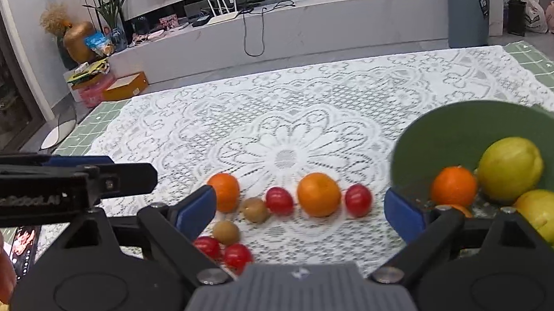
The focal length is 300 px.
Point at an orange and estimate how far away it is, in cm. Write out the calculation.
Position in the image: (317, 191)
Endpoints: (302, 179), (334, 211)
Apparent size = √((334 - 302)² + (211 - 179)²) = 45 px
True size ≈ 4.5 cm
Distance = focal length × true size / apparent size = 300 × 4.5 / 45 = 30.0 cm
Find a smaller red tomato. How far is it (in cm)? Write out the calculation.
Position in the image: (357, 195)
Endpoints: (344, 200), (372, 200)
Apparent size = 372 - 344 = 28 px
True size ≈ 2.6 cm
Distance = focal length × true size / apparent size = 300 × 2.6 / 28 = 27.9 cm
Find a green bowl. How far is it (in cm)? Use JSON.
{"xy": [455, 134], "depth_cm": 27.2}
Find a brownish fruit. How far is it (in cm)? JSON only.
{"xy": [224, 231], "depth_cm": 27.6}
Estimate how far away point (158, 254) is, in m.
0.067
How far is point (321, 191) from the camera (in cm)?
28.1
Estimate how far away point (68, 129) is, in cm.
121.6
